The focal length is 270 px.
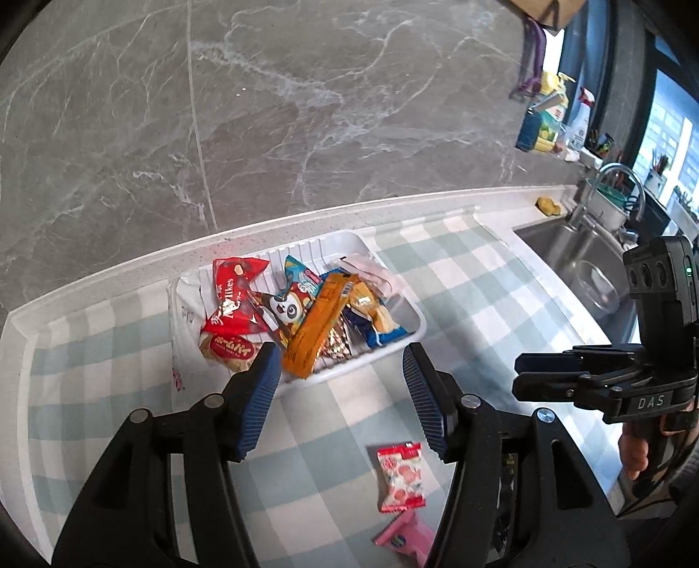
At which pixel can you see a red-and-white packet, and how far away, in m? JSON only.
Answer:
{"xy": [401, 476], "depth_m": 0.199}

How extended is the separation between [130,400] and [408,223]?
1.677 feet

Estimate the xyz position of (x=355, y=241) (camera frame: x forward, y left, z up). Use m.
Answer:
(0.409, -0.019, 0.058)

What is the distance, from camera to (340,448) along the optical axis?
0.231 meters

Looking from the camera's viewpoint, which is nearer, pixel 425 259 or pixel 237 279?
pixel 237 279

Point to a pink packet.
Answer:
[404,538]

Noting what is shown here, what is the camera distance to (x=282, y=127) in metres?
0.283

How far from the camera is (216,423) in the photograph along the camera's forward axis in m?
0.065

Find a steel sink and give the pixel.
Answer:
(581,271)

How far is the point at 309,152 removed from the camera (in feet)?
1.064

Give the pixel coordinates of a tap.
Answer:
[588,191]

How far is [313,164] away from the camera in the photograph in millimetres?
341

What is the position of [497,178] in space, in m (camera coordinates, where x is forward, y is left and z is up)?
(0.540, -0.372, 0.242)

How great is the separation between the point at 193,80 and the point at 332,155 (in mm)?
211

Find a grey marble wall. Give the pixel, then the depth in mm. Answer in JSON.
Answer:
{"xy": [306, 109], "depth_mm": 278}

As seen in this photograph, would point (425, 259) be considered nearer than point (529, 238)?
Yes

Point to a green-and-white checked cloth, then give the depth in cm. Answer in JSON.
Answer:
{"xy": [446, 280], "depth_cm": 40.7}

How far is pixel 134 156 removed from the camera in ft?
0.697

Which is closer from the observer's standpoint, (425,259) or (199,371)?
(199,371)

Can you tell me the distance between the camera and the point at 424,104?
1.091 feet

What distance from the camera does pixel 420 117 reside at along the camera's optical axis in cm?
34.8

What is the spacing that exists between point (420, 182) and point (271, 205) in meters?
0.264

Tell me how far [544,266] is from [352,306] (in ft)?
1.490
